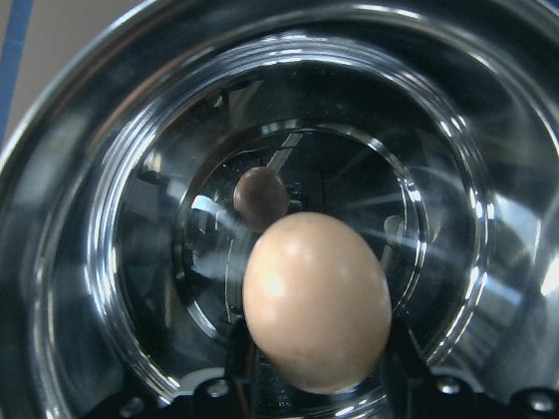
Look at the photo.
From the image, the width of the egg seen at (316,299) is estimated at 4.6 cm.
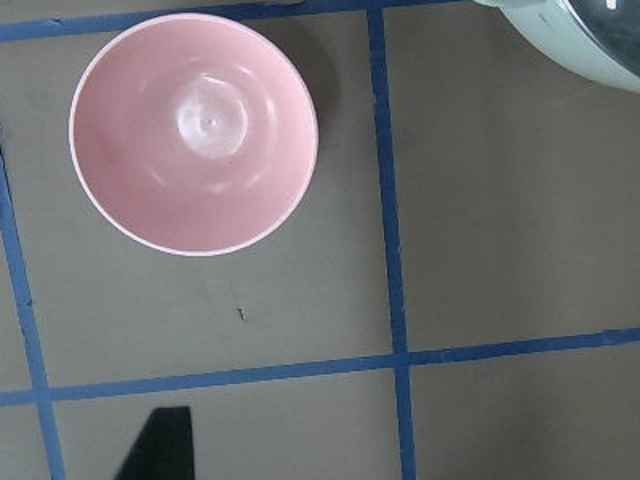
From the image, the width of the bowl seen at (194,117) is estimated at 13.3 cm.
